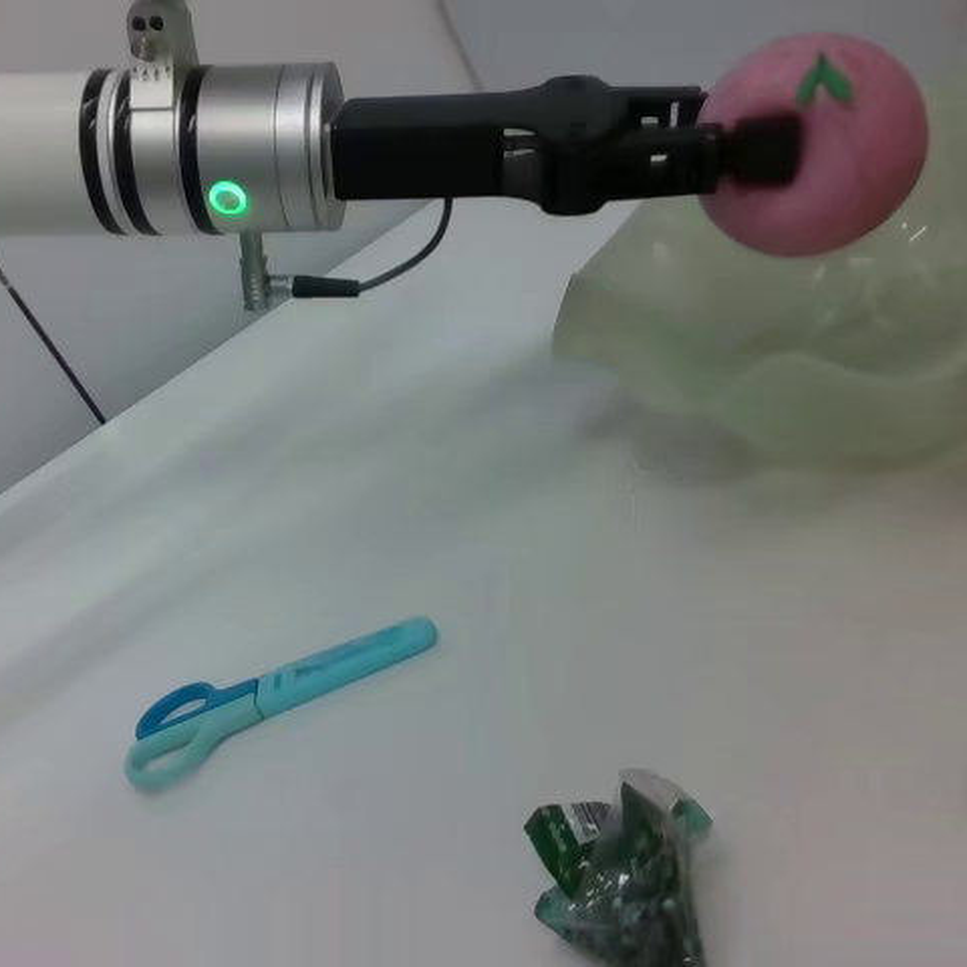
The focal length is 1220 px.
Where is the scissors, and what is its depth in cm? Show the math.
Position in the image: (200, 714)
Opposite edges: (125, 762), (370, 633)
Size in pixels = √((370 - 125)² + (762 - 633)²) = 277 px
Real size ≈ 10.1 cm
Distance = focal length · real size / size in pixels = 1220 · 10.1 / 277 = 44.5 cm
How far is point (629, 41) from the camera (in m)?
0.704
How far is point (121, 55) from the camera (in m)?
0.809
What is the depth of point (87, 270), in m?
0.835
